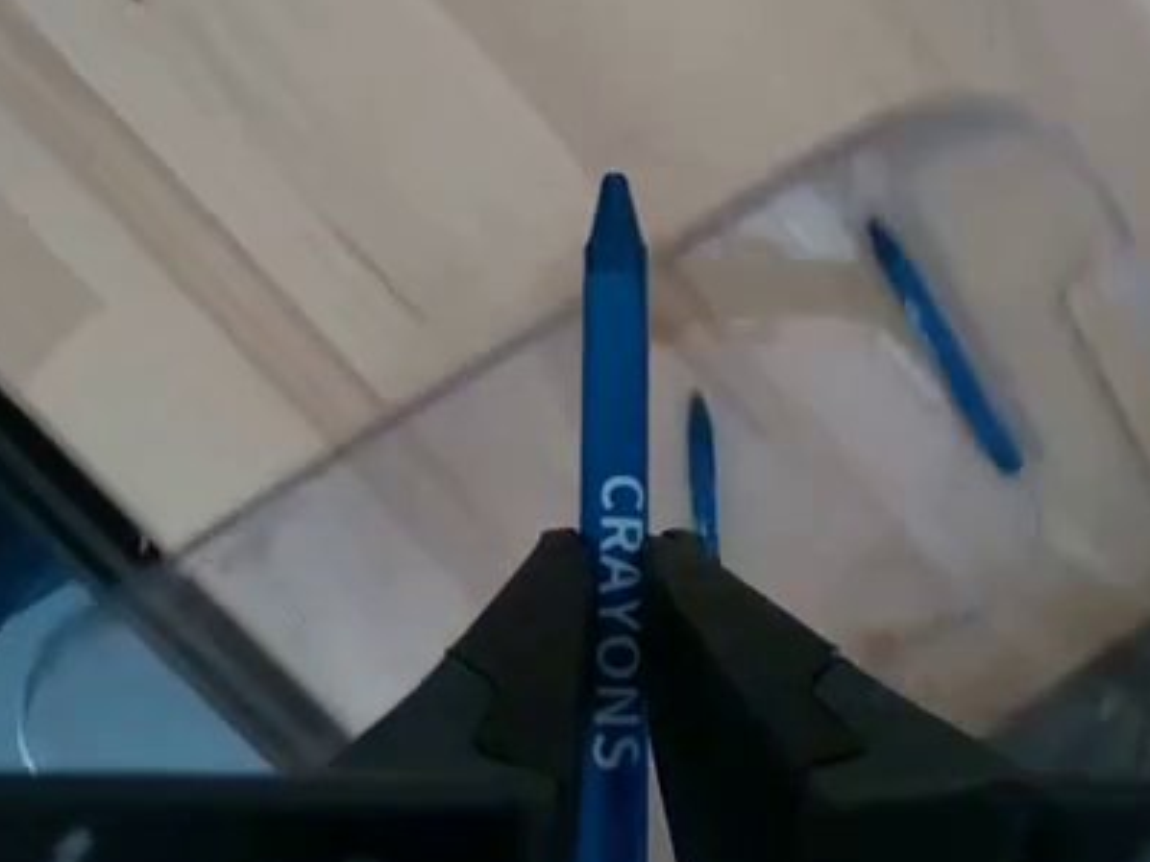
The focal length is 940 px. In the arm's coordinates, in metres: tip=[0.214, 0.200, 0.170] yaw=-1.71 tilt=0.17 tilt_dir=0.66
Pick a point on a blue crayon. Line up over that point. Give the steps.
Blue crayon: at (612, 350)
Where the gripper would land: (652, 326)
Gap right in the picture ≈ -0.003 m
Gap up in the picture ≈ 0.026 m (measured in the arm's xy plane; from this camera angle, the point appears below the landing spot)
Picture right, in the arm's axes = (cos(yaw), sin(yaw)) = (cos(-1.71), sin(-1.71)) = (-0.139, -0.990)
Picture up, in the arm's axes = (-sin(yaw), cos(yaw)) = (0.990, -0.139)
Move = gap right × picture right + gap up × picture up = -0.003 × (-0.139, -0.990) + 0.026 × (0.990, -0.139) = (0.026, -0.001) m
New position = tip + move = (0.214, 0.200) + (0.026, -0.001) = (0.240, 0.199) m
Distance to move = √(0.026² + (-0.001)²) = 0.026 m
Lined up already (within 0.02 m)? 0.026 ≥ 0.02, so no
